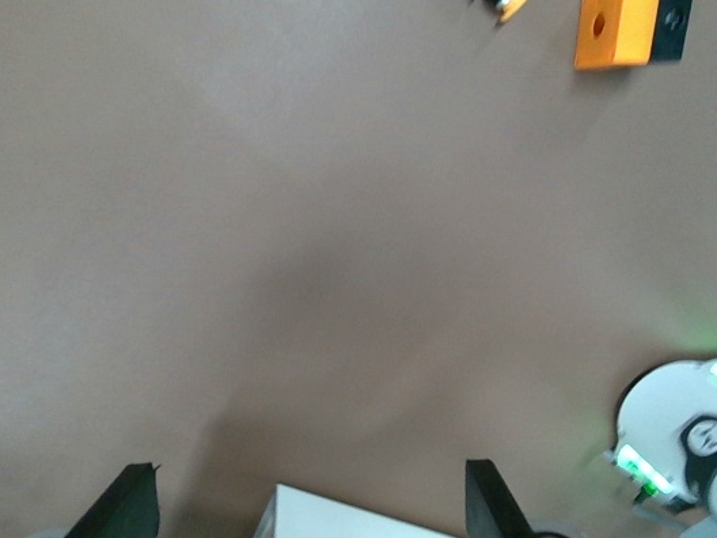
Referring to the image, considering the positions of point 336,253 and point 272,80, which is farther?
point 336,253

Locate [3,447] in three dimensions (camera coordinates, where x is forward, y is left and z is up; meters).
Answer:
(0.604, 0.422, -0.212)

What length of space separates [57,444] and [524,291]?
0.58 meters

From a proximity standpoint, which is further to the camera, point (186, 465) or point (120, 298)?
point (186, 465)

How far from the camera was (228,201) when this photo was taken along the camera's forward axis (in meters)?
0.55

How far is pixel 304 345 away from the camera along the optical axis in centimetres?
60.9

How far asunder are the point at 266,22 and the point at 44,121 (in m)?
0.24

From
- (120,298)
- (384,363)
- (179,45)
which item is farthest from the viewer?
(384,363)

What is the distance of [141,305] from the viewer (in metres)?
0.57

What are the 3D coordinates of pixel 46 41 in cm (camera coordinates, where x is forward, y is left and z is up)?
(48.9, 29.5, 21.5)

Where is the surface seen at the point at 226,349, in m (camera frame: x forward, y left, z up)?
(0.600, 0.153, -0.093)

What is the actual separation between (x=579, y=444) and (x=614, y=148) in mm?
381

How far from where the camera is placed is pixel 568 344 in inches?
25.46

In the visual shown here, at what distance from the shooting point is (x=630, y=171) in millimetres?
591

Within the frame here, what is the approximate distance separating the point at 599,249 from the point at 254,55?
43.6cm

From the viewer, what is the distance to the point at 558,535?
0.11 m

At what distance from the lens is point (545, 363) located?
651 millimetres

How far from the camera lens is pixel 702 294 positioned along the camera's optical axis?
647mm

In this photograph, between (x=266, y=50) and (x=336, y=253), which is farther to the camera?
(x=336, y=253)

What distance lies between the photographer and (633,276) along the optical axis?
629mm

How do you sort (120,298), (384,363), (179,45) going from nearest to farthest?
1. (179,45)
2. (120,298)
3. (384,363)

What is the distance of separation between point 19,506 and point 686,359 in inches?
33.75

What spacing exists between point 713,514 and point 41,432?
74.2 centimetres
